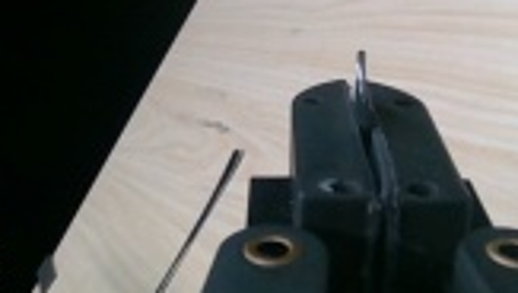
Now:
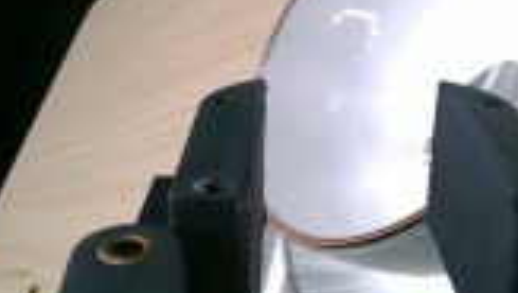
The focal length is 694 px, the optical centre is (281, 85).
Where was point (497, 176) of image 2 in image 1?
on the gripper
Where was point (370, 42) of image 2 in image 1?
out of view
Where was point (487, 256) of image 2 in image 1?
on the gripper
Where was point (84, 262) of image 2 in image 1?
on the gripper
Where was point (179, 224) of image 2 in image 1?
on the gripper
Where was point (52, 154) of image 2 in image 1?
out of view
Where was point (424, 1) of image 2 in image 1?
out of view
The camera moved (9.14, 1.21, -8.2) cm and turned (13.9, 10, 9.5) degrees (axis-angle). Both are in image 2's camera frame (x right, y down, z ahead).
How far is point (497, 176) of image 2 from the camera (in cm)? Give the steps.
Same point in image 1: it moves with the camera, so can't triangulate
Depth by eye ≈ 7.9 cm
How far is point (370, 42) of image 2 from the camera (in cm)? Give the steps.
Same point in image 1: out of view, so can't triangulate
Depth by eye ≈ 20.2 cm
